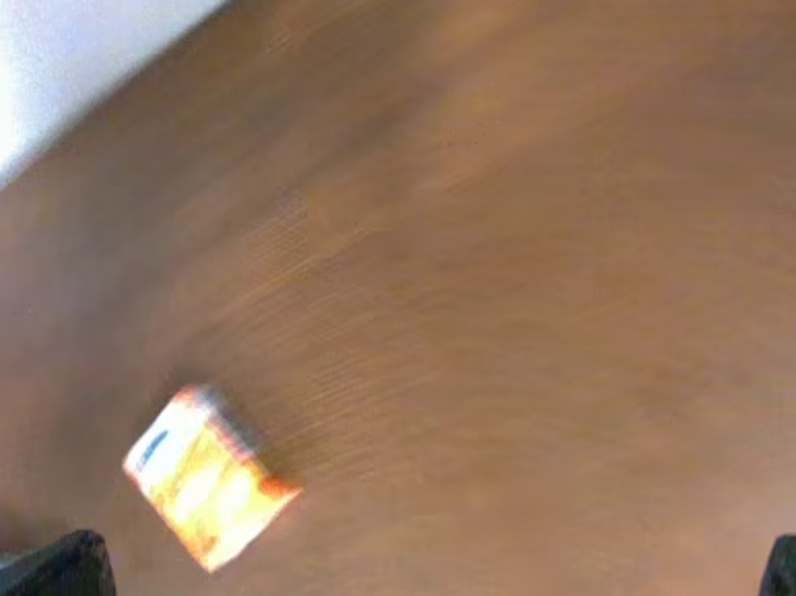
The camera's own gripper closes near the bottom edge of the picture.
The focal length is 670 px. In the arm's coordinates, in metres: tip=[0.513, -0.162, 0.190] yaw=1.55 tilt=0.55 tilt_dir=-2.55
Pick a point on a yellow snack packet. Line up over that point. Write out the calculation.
Yellow snack packet: pixel (199, 473)
Going straight down, the gripper lands at: (593, 413)
Error right in the picture ≈ -0.198 m
Error up in the picture ≈ -0.039 m
Picture right, in the arm's axes = (cos(yaw), sin(yaw)) = (cos(1.55), sin(1.55)) = (0.021, 1.000)
Picture up, in the arm's axes = (-sin(yaw), cos(yaw)) = (-1.000, 0.021)
Move = error right · picture right + error up · picture up = -0.198 · (0.021, 1.000) + (-0.039) · (-1.000, 0.021) = (0.035, -0.199) m
New position = tip + move = (0.513, -0.162) + (0.035, -0.199) = (0.548, -0.361) m
Length of the move = √(0.035² + (-0.199)²) = 0.202 m
Already lined up (within 0.02 m)? 0.202 ≥ 0.02, so no
